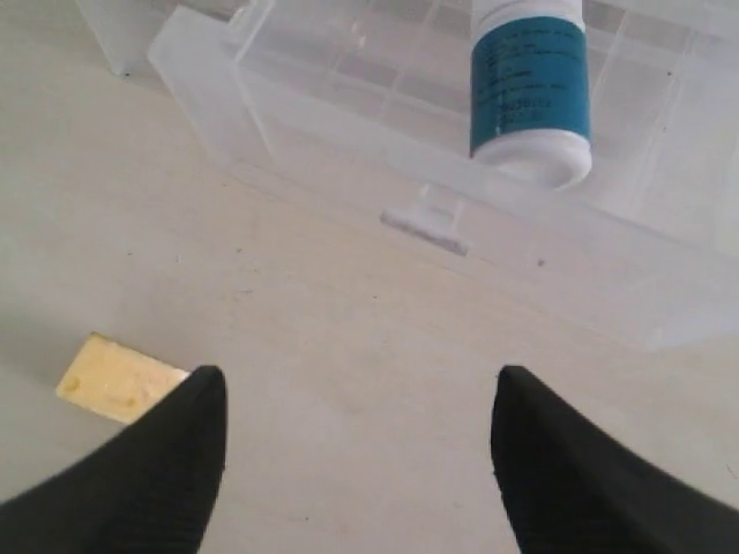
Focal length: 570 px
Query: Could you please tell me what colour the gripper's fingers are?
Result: Black
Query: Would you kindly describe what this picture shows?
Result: A gripper with two dark fingers is above a pale surface with a small yellowish rectangular block on it, near a clear plastic container holding a white bottle with a blue label.
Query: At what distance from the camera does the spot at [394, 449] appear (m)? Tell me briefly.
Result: Around 0.305 metres.
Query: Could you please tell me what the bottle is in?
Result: The bottle is in a clear plastic container.
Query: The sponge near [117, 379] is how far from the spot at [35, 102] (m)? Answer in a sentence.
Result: I'd say 0.235 metres.
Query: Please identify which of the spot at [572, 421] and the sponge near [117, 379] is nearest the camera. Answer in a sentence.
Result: The spot at [572, 421] is closer.
